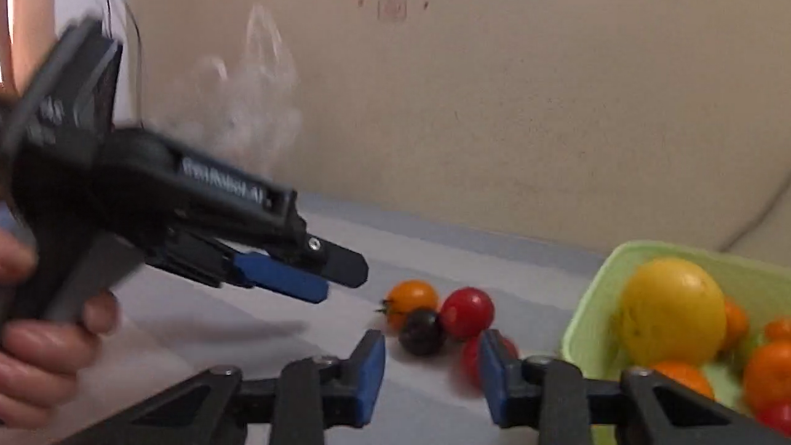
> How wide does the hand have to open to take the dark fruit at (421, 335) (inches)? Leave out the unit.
1
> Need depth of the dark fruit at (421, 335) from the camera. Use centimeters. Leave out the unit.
25
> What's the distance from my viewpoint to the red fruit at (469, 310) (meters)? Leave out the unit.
0.24
